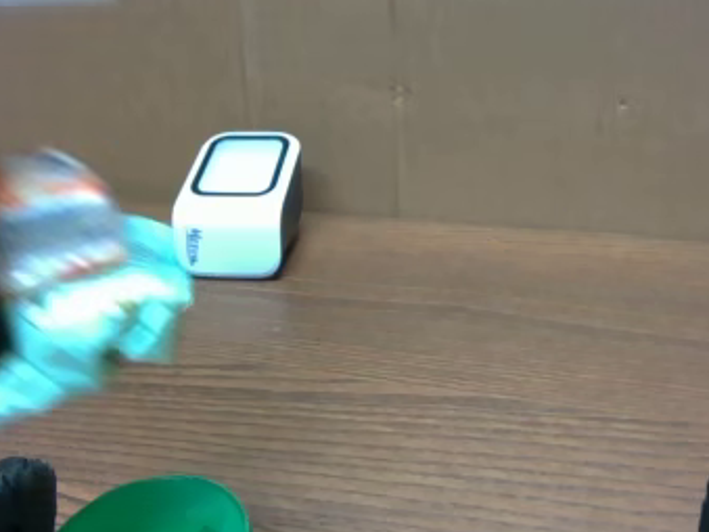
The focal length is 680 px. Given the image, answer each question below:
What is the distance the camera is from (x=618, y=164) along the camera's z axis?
570 mm

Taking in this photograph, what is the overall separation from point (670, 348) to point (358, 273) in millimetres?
240

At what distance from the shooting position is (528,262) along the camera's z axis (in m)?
0.558

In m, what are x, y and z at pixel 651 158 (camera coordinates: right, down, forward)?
(0.250, -0.091, 0.558)

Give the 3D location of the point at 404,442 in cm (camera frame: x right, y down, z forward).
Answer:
(2.8, 9.7, 37.6)

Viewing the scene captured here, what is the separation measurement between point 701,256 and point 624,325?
0.455ft

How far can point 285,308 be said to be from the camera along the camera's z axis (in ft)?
1.680

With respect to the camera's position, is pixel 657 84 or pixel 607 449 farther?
pixel 657 84

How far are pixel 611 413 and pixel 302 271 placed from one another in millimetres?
273

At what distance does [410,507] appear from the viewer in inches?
13.15

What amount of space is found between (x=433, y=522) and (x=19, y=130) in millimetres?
658

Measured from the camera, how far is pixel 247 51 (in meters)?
0.631

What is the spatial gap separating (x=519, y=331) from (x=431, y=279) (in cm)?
9.8

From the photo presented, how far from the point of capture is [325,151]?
65.2 cm

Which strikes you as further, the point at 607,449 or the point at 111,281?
the point at 607,449

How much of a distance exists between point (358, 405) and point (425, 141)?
0.293 meters

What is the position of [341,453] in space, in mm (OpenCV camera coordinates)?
(-6, 101, 370)

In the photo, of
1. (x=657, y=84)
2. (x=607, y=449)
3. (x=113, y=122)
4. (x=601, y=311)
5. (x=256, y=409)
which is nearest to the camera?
(x=607, y=449)

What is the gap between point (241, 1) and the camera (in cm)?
61.2

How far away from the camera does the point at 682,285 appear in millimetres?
509

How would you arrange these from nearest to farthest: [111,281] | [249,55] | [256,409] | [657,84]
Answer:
1. [111,281]
2. [256,409]
3. [657,84]
4. [249,55]

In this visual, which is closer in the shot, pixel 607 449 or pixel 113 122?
pixel 607 449

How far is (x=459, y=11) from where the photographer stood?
0.556 meters
